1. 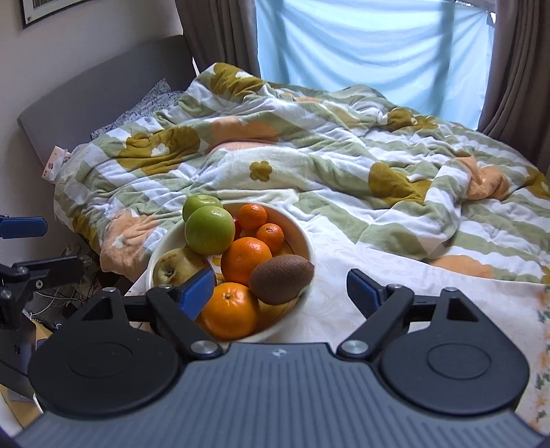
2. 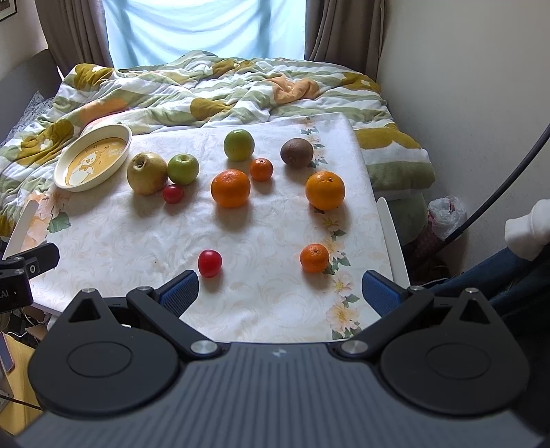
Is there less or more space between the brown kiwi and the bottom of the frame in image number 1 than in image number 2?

Less.

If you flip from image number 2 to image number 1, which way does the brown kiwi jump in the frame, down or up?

Down.

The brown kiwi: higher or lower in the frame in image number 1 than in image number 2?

Lower.

